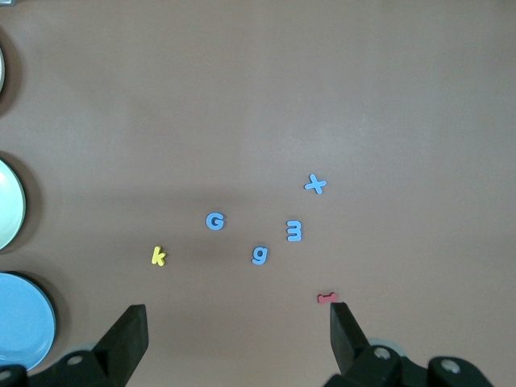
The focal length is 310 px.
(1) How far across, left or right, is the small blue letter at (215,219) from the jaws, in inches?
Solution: 2.5 in to the left.
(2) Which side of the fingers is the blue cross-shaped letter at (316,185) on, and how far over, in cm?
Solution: 11.4 cm to the right.
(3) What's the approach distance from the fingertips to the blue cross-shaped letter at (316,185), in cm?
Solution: 39.1 cm.
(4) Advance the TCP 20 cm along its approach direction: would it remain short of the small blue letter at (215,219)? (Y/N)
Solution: Y.
